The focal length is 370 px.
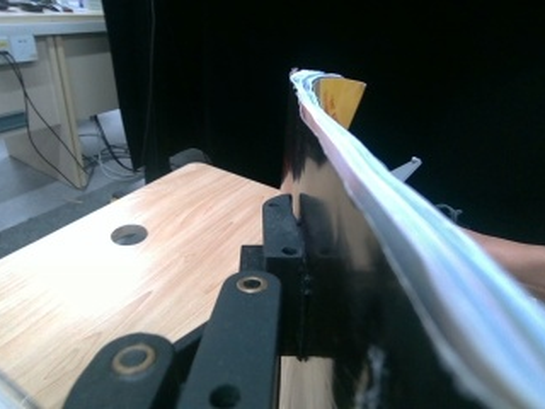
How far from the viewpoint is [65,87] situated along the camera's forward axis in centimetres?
146.0

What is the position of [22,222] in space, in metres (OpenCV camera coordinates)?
(-0.990, 0.071, 1.423)

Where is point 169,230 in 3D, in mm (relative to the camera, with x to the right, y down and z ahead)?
(-150, 38, 530)

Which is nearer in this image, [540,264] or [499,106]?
[540,264]

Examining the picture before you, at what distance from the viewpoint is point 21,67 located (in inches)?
51.01

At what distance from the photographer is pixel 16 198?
1.55 m

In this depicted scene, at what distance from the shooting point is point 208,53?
1.57 meters

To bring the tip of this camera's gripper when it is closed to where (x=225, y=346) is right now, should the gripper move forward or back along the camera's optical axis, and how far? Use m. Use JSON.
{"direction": "back", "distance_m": 0.053}

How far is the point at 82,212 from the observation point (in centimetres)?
152.8

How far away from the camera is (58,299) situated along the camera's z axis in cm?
40.1

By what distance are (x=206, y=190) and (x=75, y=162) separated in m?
1.25

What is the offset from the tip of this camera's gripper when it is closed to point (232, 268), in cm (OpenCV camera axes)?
(-5.9, 7.6, 36.3)

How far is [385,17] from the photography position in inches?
41.74

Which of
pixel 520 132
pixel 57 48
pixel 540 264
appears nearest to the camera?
pixel 540 264

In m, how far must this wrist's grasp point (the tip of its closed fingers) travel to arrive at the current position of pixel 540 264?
0.36

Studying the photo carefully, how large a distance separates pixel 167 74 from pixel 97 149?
68.5 centimetres

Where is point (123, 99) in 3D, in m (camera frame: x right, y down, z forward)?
(-0.587, -0.413, 1.428)

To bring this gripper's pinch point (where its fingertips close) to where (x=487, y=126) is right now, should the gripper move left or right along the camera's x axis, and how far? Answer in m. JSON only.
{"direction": "right", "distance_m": 0.561}

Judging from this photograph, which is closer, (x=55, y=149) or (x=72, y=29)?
(x=72, y=29)

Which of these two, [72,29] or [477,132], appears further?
[72,29]

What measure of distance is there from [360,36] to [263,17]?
1.346ft

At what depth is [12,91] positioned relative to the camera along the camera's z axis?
1297 mm

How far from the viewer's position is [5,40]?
1206mm

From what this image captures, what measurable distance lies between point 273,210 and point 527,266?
35.7 centimetres

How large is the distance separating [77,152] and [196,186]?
122.9cm

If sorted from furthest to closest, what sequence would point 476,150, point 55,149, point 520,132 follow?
1. point 55,149
2. point 476,150
3. point 520,132

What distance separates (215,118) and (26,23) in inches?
30.84
